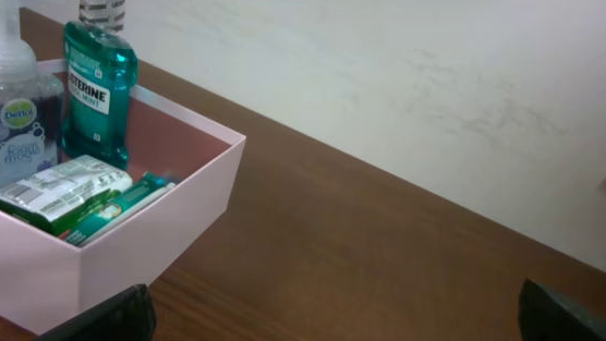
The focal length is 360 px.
To aim the arm at the teal bottle near (100, 55), jog it 0.189 meters to the left and 0.040 meters up.
The approach-axis offset between the TCP and the teal bottle near (100, 55) is 0.237 meters.
